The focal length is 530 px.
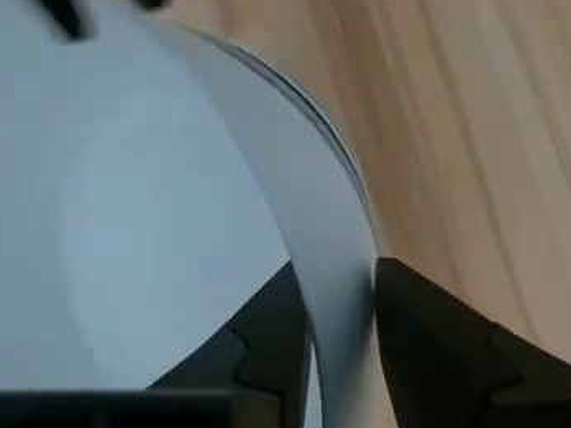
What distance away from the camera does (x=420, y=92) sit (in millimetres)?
253

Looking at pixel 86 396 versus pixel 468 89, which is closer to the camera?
pixel 86 396

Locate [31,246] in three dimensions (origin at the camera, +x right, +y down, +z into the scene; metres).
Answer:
(-0.076, 0.010, 0.163)

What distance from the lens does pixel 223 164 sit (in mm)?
146

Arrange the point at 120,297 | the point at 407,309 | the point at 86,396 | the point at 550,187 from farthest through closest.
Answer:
the point at 550,187, the point at 120,297, the point at 407,309, the point at 86,396

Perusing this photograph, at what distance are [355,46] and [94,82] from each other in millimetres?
147

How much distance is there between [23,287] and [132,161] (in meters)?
0.052

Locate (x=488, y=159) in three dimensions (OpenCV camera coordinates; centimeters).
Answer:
(9.8, -2.6, 25.2)

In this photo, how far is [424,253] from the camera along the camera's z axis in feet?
0.859

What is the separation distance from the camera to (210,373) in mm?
63

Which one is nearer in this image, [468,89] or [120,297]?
[120,297]

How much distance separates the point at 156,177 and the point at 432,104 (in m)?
0.153

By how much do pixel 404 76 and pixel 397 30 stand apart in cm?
2.2

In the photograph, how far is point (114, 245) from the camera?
0.529ft

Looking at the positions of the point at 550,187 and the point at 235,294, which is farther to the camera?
the point at 550,187

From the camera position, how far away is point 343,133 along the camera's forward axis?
260mm

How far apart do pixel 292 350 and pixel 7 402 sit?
43 millimetres

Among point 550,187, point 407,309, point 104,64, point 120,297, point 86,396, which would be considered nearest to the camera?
point 86,396

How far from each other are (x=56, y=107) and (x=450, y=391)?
5.03 inches

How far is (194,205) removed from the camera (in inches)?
5.98

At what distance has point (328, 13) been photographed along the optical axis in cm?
25.5

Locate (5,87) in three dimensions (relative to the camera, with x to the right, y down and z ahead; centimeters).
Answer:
(-7.6, -3.5, 14.5)

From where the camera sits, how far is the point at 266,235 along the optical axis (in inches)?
5.75
